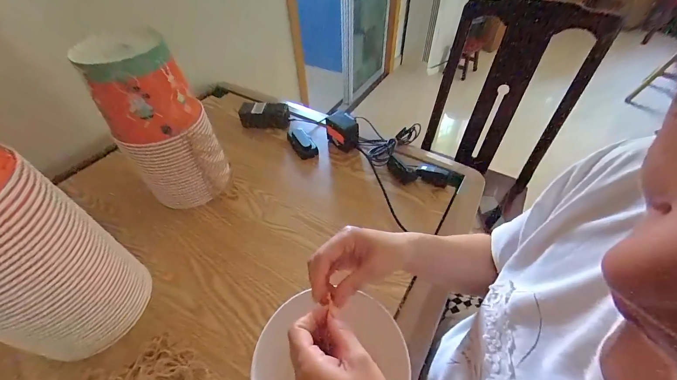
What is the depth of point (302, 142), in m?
0.745
